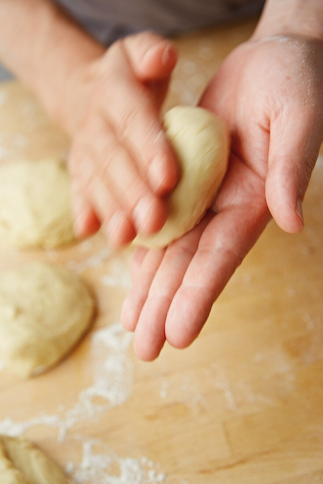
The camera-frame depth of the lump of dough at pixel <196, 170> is 34 cm.
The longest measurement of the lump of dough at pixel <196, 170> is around 8 cm.
